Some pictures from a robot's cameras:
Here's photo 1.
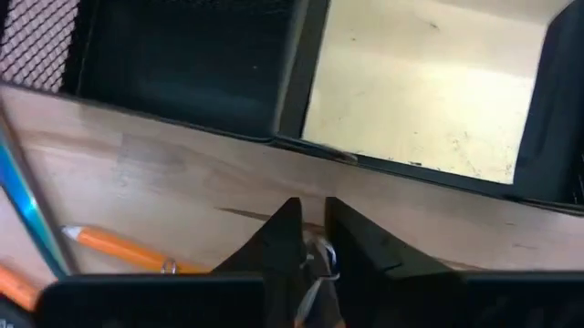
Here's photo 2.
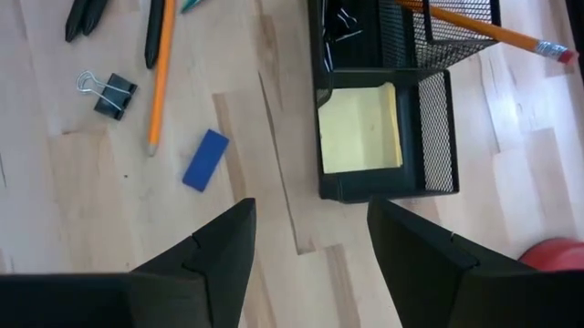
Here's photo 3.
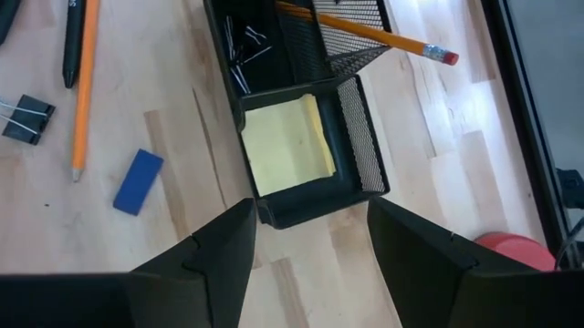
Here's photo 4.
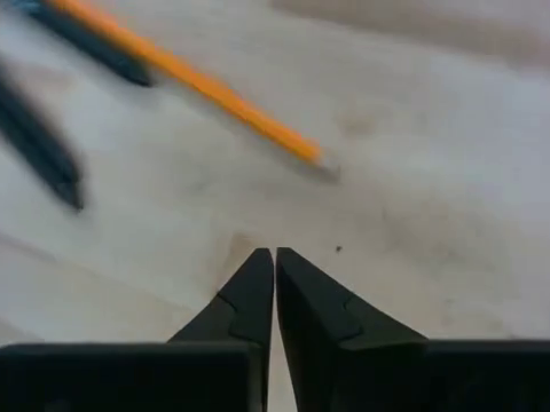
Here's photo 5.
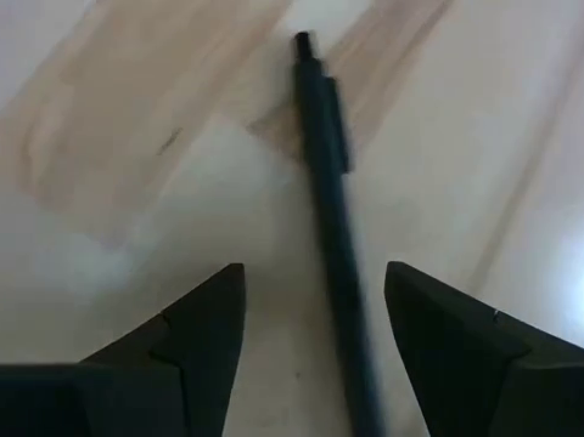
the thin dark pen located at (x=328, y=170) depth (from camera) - 11.6 centimetres
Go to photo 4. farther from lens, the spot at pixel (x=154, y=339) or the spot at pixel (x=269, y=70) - The spot at pixel (x=154, y=339)
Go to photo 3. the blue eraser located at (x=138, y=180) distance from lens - 23.3 centimetres
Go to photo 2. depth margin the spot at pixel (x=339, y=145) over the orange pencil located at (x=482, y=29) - 7.6 centimetres
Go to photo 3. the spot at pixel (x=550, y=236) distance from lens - 36.1 centimetres
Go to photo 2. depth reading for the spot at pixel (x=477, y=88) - 30.6 centimetres
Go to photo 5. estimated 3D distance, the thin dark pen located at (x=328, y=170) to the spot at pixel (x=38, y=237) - 7.9 centimetres
